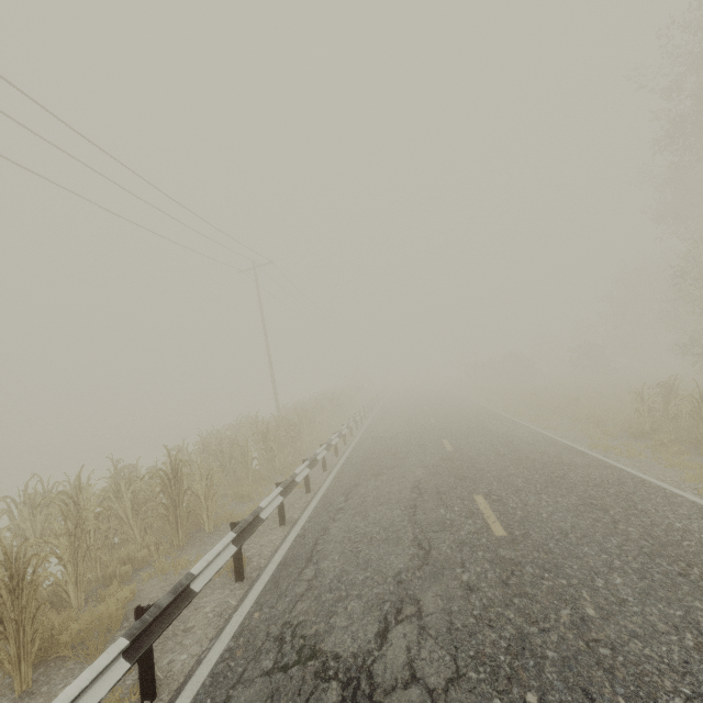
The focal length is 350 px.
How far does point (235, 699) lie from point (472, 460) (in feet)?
26.0

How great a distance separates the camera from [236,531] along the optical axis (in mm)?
5156

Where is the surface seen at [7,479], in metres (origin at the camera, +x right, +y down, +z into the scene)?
(-20.24, 7.52, 20.66)

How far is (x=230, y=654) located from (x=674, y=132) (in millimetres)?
23998

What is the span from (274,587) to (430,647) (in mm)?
2461

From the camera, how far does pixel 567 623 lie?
140 inches

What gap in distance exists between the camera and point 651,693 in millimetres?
2762

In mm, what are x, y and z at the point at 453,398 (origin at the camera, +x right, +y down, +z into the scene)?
(8302, 3814, 28719)

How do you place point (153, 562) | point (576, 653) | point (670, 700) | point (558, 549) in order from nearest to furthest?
point (670, 700), point (576, 653), point (558, 549), point (153, 562)

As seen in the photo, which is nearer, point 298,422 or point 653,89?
point 298,422

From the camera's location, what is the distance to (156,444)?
27.7m

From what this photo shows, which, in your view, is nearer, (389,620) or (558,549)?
(389,620)

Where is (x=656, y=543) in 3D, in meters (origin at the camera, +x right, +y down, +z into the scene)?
(4.22, 2.65, 4.86)

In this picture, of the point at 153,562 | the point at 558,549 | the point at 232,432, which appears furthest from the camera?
the point at 232,432

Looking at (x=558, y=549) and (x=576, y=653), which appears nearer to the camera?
(x=576, y=653)

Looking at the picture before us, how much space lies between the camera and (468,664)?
3.24 metres

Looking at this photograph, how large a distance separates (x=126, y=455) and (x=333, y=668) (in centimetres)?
2596

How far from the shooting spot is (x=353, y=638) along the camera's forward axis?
12.3 feet

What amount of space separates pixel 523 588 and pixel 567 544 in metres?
1.35

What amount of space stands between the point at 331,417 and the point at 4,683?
1842 centimetres
